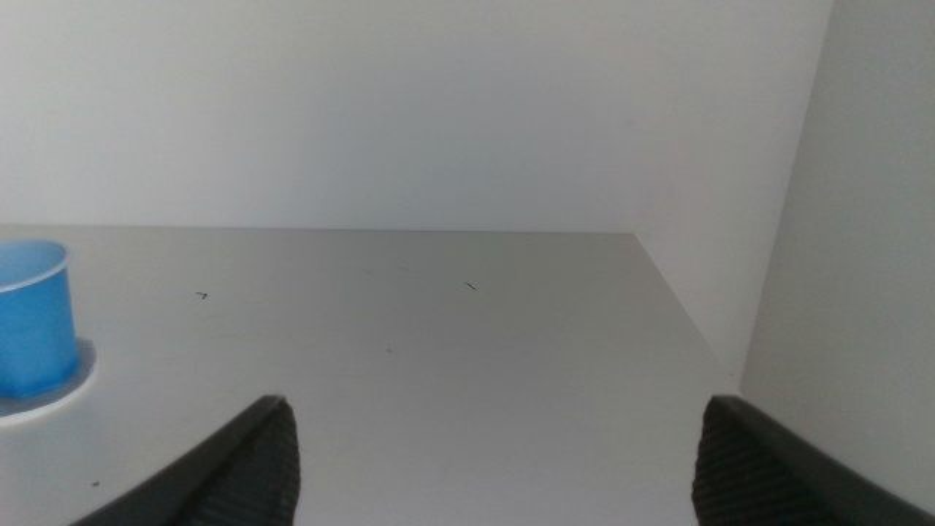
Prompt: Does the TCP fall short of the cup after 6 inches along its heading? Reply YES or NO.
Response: YES

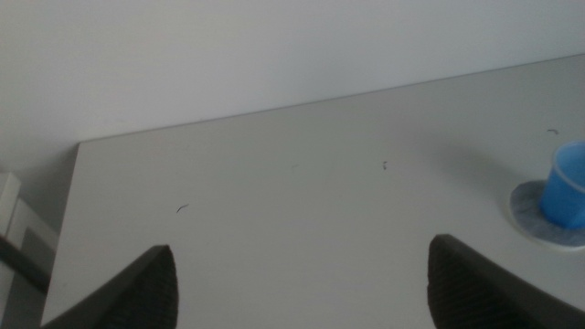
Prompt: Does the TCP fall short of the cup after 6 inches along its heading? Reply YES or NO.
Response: YES

